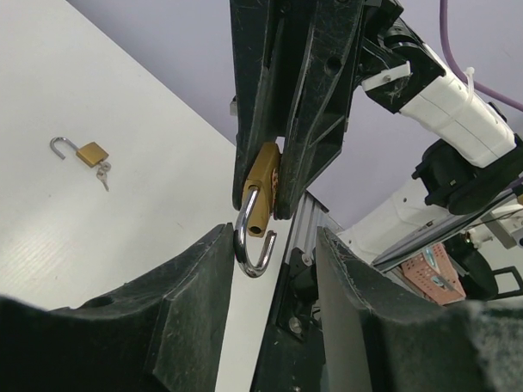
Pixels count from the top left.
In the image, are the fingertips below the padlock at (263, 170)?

Yes.

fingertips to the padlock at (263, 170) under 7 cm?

Yes.

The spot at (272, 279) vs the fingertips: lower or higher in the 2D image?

Lower.

